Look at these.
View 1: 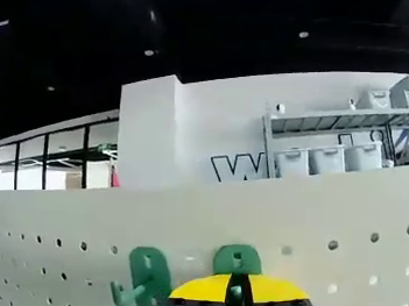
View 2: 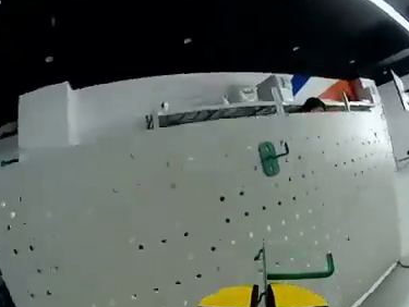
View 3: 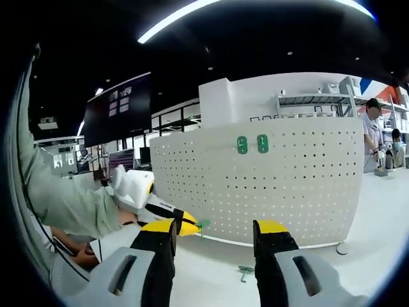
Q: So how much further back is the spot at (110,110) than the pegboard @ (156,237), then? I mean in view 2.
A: ~2.43 m.
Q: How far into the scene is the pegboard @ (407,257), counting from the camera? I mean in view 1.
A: ~0.10 m.
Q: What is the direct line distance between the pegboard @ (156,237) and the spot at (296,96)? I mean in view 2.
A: ~3.99 m.
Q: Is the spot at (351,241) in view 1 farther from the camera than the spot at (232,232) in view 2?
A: No.
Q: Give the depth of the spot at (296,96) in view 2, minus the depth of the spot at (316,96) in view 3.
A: 2.12 m.
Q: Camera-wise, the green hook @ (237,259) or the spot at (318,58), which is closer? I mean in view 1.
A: The green hook @ (237,259).
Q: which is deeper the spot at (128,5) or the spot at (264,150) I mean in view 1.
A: The spot at (264,150).
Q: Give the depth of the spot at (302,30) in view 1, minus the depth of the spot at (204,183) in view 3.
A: 1.81 m.
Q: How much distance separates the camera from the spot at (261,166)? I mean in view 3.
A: ~0.31 m.
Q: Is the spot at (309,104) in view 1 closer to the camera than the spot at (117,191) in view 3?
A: No.
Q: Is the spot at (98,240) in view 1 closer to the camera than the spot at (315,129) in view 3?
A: Yes.
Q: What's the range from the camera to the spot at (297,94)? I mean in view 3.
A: ~1.76 m.
